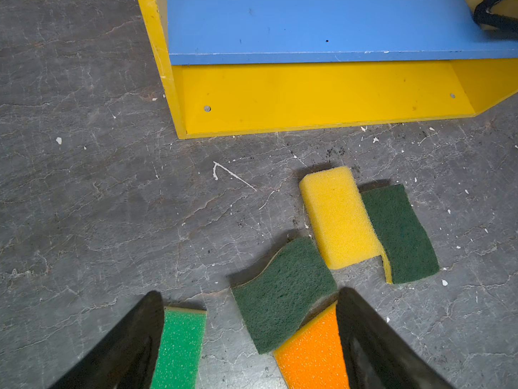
**Question:** How long is a straight line from the fingertips to the blue board at (317, 11)?
**Answer:** Looks like 262 mm.

